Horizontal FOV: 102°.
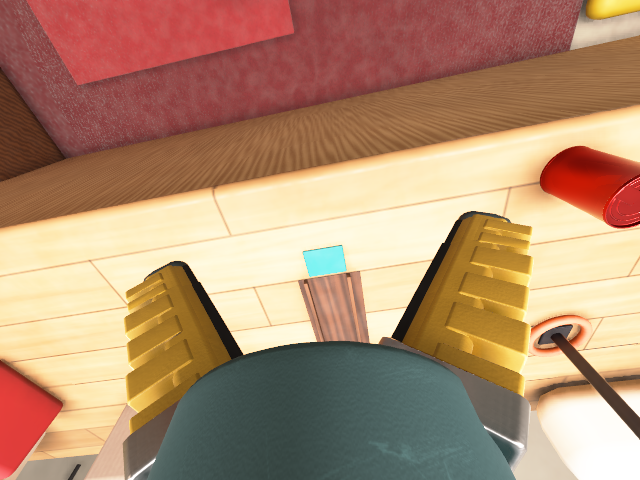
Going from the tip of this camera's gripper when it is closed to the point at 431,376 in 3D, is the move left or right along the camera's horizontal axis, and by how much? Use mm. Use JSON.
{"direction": "right", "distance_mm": 18}

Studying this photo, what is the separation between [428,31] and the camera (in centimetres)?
98.1

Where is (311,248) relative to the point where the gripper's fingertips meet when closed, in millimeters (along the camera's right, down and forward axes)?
(-13, 1, 265)

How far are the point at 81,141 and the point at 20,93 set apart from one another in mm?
245

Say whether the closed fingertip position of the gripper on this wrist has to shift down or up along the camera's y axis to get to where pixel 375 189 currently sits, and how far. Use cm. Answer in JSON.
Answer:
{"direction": "up", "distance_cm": 7.6}

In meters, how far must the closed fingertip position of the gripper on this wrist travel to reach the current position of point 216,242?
0.297

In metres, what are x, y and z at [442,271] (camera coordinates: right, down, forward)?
(0.037, 0.009, 0.078)

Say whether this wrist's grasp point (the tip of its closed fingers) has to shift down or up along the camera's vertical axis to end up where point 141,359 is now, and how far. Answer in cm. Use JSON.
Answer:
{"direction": "down", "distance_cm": 2.2}

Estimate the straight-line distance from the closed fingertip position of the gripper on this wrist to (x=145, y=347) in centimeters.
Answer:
7.0

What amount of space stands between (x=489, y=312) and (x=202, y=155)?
707 mm

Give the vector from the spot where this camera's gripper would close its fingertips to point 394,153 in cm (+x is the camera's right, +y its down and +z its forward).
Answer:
(9.1, -11.8, 20.1)

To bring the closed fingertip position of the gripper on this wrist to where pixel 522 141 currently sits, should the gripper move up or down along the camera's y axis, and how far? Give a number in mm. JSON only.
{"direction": "up", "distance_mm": 127}

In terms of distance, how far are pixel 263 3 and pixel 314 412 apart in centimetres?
125.0

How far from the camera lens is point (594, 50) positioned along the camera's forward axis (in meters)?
0.888

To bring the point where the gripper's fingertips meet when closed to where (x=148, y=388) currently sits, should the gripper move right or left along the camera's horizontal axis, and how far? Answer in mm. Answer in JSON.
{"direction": "left", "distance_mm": 42}

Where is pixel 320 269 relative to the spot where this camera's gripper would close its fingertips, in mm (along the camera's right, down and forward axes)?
(0, 34, 281)

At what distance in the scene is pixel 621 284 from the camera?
0.431 metres

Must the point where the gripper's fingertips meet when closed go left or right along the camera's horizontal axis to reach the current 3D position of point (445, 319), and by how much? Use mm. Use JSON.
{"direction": "right", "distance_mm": 30}

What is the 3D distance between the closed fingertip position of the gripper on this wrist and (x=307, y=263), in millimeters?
276

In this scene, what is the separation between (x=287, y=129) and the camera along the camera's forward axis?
727 mm
